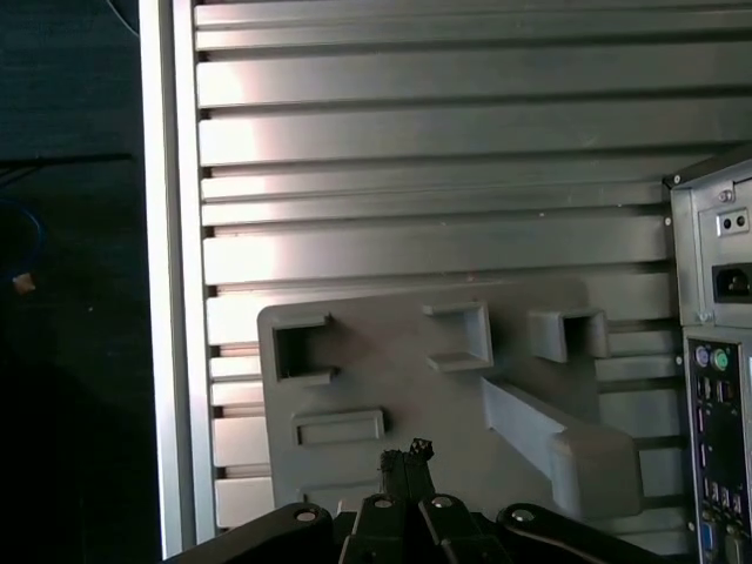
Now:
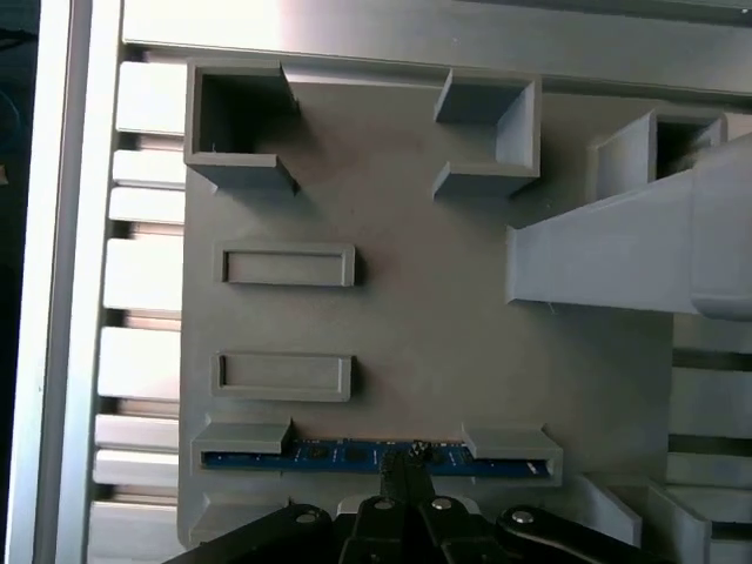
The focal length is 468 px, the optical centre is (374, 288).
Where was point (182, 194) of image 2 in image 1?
[260, 384]
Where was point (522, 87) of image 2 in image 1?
[476, 308]
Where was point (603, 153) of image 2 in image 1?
[537, 323]
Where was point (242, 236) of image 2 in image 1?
[305, 408]
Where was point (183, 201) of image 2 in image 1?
[261, 389]
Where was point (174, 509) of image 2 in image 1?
out of view
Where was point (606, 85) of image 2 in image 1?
[534, 269]
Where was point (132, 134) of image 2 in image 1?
[219, 347]
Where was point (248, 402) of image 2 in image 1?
hidden
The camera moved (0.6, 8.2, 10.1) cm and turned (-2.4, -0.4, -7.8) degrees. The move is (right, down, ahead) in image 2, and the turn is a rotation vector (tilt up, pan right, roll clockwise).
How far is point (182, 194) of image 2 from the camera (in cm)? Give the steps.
Same point in image 1: (260, 384)
Lens distortion: small
Corrected for the turn = (260, 384) rotated by (2.4, 0.4, 7.8) degrees = (254, 348)
Parallax in y = 348 − 194 = 154 px
Pixels from centre = 348 − 288 = 60 px
Depth = (focal length × move down − pixels from centre × move ahead) ÷ parallax = (468 × 8.2 − 60 × 10.1) ÷ 154 = (3837.6 − 606) ÷ 154 = 3231.6 ÷ 154 = 21.0 cm
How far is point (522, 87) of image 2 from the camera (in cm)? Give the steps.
Same point in image 1: (476, 308)
Lens distortion: small
Corrected for the turn = (476, 308) rotated by (2.4, 0.4, 7.8) degrees = (477, 302)
Parallax in y = 302 − 87 = 215 px
Pixels from centre = 302 − 288 = 14 px
Depth = (focal length × move down − pixels from centre × move ahead) ÷ parallax = (468 × 8.2 − 14 × 10.1) ÷ 215 = (3837.6 − 141.4) ÷ 215 = 3696.2 ÷ 215 = 17.2 cm
